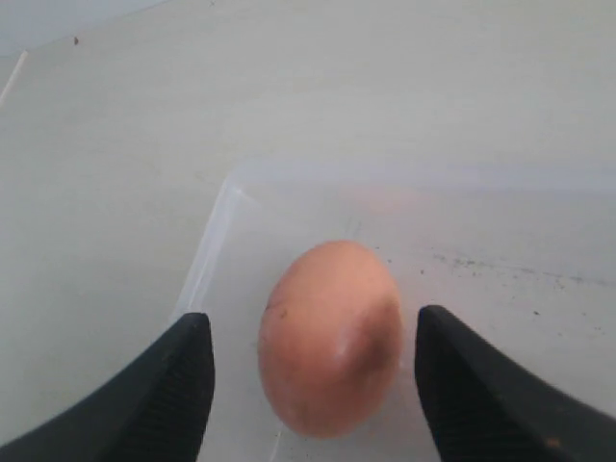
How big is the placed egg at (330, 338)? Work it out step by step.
Physical size: about 5.2 cm
Opposite edges: (330, 242), (330, 436)
Apparent size = 436 - 242 = 194 px
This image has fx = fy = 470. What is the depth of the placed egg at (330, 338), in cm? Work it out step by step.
Distance = focal length * physical size / apparent size = 470 * 5.2 / 194 = 12.6 cm
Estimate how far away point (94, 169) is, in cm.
32.9
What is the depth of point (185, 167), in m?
0.267
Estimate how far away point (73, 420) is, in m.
0.073
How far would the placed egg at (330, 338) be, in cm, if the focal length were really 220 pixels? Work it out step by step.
Distance = focal length * physical size / apparent size = 220 * 5.2 / 194 = 5.9 cm
